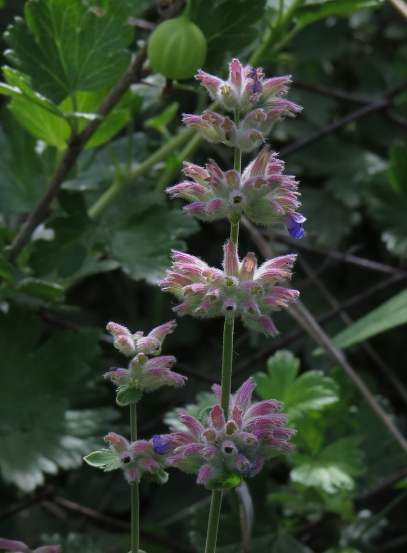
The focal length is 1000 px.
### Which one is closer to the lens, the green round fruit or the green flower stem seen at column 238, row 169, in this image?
That's the green flower stem.

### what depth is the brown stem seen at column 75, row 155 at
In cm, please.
That's 26.4 cm.

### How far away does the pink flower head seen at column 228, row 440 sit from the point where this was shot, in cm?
Somewhere near 19.2 cm.

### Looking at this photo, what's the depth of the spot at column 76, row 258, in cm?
Depth: 26.8 cm.

